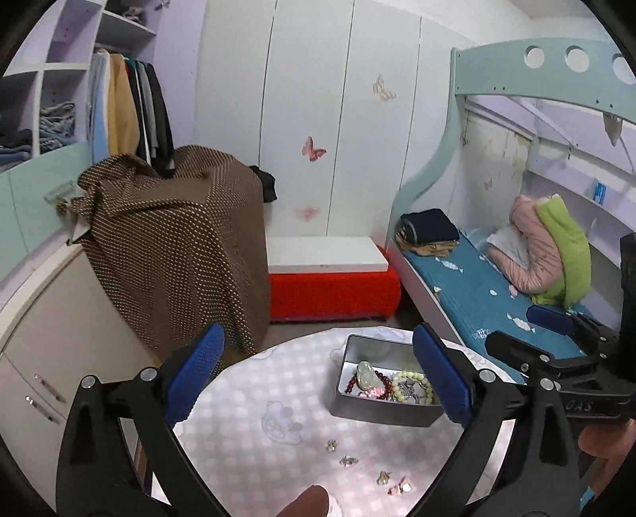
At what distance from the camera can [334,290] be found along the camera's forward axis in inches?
46.83

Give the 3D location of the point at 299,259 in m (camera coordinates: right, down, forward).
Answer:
(-0.095, 0.019, 1.189)

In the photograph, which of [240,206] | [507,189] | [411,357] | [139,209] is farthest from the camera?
[507,189]

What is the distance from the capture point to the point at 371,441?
0.771 ft

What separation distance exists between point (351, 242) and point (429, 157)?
0.695 metres

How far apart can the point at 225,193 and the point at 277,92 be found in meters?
0.735

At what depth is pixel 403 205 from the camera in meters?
1.361

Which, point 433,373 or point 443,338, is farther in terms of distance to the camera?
point 443,338

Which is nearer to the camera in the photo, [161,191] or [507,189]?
[161,191]

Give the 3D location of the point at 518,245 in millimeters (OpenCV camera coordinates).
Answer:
(1127, -61, 1039)

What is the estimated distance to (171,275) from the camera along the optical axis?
56.6 cm

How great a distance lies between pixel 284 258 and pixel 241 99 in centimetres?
84.0

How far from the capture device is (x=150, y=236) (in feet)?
1.694

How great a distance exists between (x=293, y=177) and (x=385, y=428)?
1.199 meters

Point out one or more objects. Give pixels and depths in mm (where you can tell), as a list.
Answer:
- grey metal tin (381, 416): 243 mm
- pale jade pendant (365, 374): 313 mm
- cream bead bracelet (411, 388)
- round white table (254, 402): 276 mm

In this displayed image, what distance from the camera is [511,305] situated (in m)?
0.883

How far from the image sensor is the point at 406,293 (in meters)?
1.419

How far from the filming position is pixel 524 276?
94.4cm
